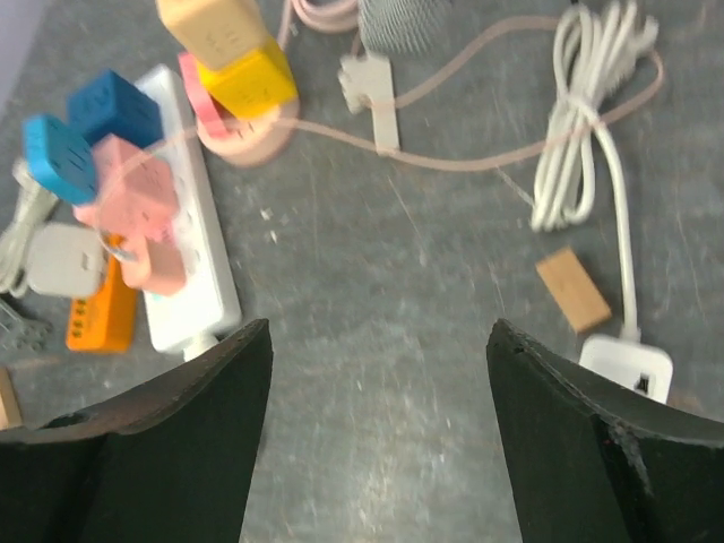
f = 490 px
[request] Which way, left or right, should the view swing so the shot moves off the wooden block at (585, 308) and onto the pink adapter at (248, 144)?
Options: left | right
[reply] left
[request] Suppose a hand presses on the camera-view right side of the wooden block at (585, 308) and shoves it sideways; will the wooden block at (585, 308) go away from the gripper or toward the gripper?
Options: toward the gripper | away from the gripper
[reply] toward the gripper
[request] Starting at the camera, which would the arm touch after the longer straight move, the pink adapter at (248, 144) or the wooden block at (585, 308)?
Options: the wooden block | the pink adapter
[reply] the pink adapter
[request] Counting sideways only, which of the pink adapter at (248, 144) or the white adapter at (635, 364) sits farther from the right side of the frame?
Options: the pink adapter | the white adapter
[reply] the pink adapter
[request] Would a student be correct in claiming the camera is closer to the wooden block at (585, 308) than to the pink adapter at (248, 144)?
Options: yes | no
[reply] yes
[request] Which of the pink adapter at (248, 144) or the white adapter at (635, 364) has the larger y coordinate if y increases upward in the image?
Options: the white adapter | the pink adapter
[reply] the pink adapter
